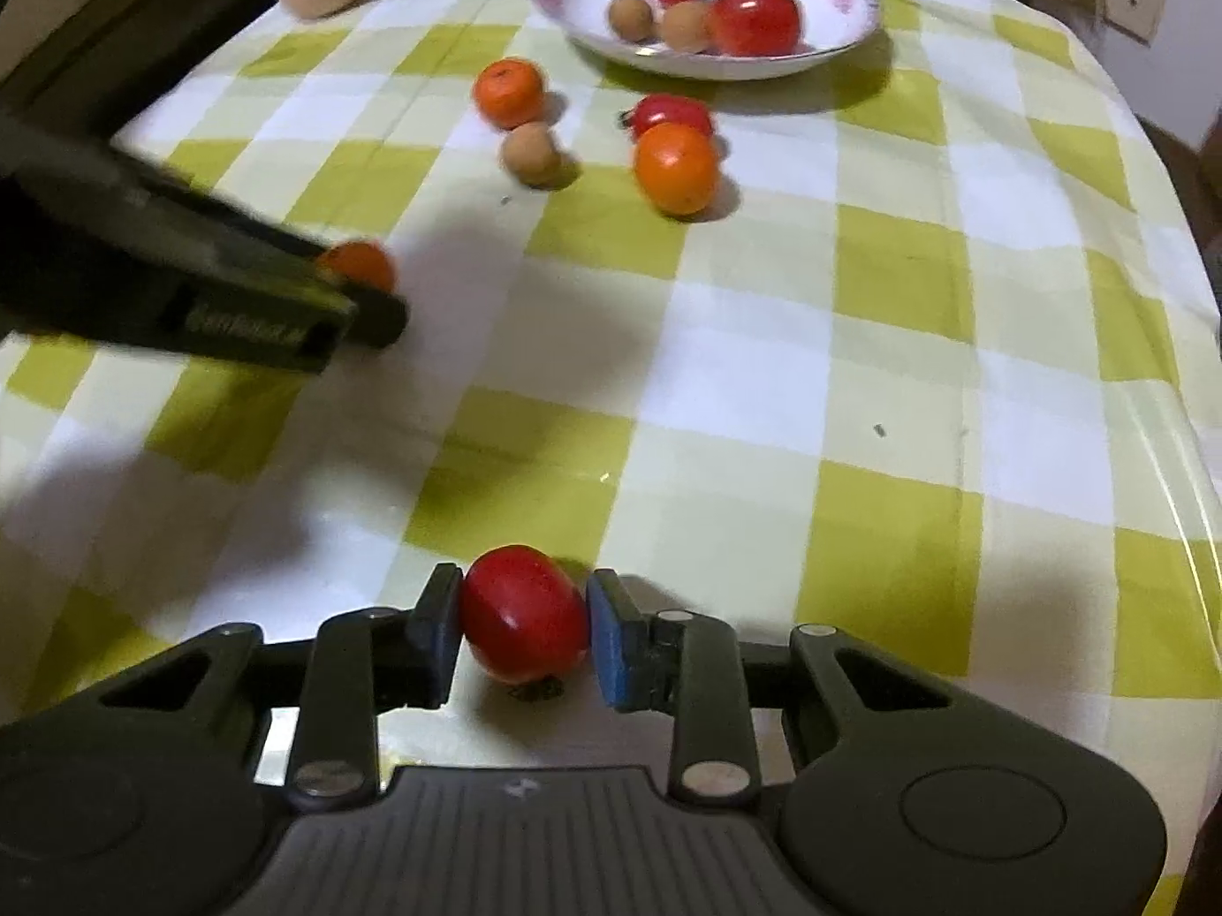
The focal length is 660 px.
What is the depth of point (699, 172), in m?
0.217
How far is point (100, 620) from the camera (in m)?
0.188
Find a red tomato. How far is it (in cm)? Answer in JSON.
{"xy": [524, 612], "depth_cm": 12.9}
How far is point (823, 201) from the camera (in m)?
0.231
